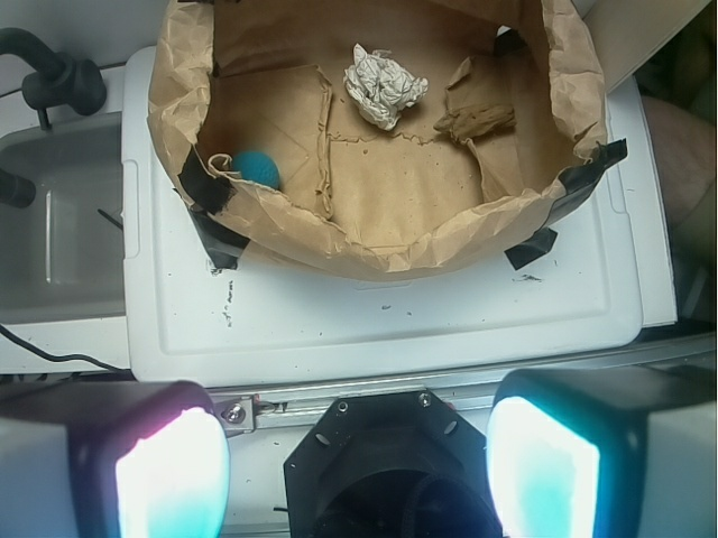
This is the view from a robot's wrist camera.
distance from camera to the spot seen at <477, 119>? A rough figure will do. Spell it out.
twenty-eight centimetres

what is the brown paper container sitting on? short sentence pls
It's sitting on a white plastic lid or panel next to a sink.

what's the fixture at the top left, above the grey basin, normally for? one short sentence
It's a faucet, used to run water into the sink.

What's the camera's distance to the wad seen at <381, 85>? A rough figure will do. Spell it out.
twenty-seven centimetres

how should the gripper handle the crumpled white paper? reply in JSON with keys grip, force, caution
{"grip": "pinch across the middle from above", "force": "light", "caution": "it can squash or tear, so close slowly and avoid snagging the brown paper sides"}

